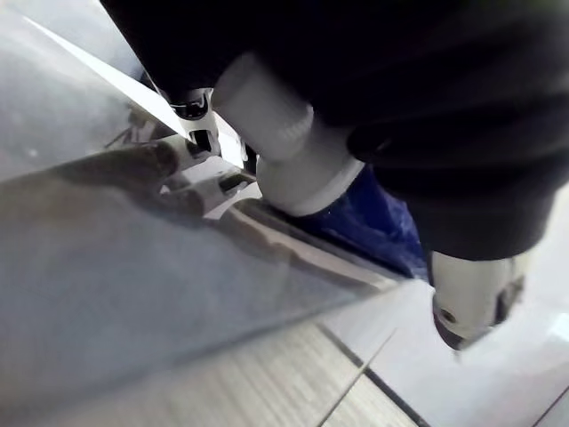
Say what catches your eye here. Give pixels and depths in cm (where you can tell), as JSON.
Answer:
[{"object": "white cap", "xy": [285, 152], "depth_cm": 8.5}, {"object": "blue tube", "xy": [368, 219]}]

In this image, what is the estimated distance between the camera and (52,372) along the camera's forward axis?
7.9 cm

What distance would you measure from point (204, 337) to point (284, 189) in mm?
67

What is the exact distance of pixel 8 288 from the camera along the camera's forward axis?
90mm

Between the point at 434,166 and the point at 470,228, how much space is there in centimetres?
2.7

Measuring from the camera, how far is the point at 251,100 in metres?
0.077

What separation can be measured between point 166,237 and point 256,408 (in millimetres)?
86

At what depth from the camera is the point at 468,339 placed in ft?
0.394

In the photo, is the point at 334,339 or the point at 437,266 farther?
the point at 334,339

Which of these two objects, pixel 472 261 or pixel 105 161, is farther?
pixel 105 161

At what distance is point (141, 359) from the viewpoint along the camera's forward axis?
9.2 centimetres

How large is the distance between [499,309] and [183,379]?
118mm

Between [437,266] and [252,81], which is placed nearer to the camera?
[252,81]

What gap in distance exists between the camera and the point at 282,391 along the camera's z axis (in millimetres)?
111

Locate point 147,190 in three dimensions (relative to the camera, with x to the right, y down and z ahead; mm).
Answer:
(-79, -17, 148)

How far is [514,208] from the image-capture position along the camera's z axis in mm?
67

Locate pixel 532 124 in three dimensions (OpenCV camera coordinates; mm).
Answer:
(47, -19, 52)

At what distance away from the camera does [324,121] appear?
0.252ft
